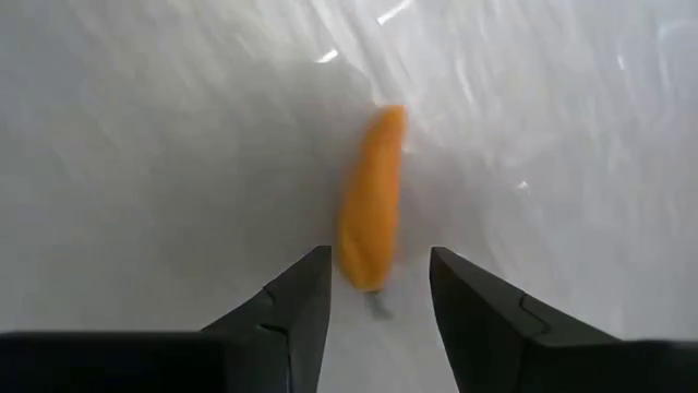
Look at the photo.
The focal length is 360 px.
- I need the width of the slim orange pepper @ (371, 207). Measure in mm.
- Roughly 18 millimetres.
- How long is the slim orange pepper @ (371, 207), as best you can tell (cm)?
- 6 centimetres, roughly.
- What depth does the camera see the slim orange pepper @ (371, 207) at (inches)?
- It's about 4 inches away.
